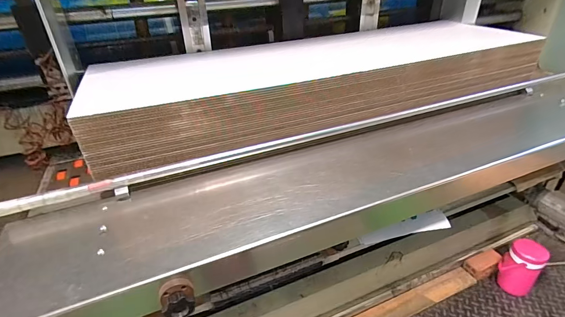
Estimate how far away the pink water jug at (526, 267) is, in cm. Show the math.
Edges: (536, 241), (504, 291)
Real span ~ 24.7 cm
Apparent span = sqrt((536 - 504)**2 + (291 - 241)**2) = 59 px
Focal length ~ 320 px
Distance from the camera = focal length * real span / apparent span = 320 * 24.7 / 59 = 134.0 cm
